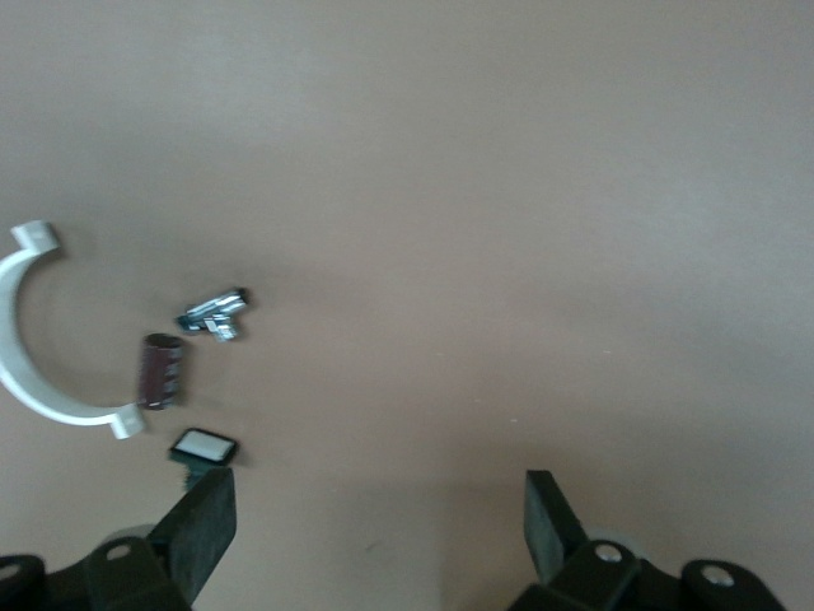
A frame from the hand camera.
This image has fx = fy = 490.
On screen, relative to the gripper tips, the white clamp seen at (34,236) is higher.
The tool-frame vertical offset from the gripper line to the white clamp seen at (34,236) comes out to 10 cm up.
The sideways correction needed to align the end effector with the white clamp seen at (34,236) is 30 cm to the left.
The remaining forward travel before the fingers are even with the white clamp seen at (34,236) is 25 cm.
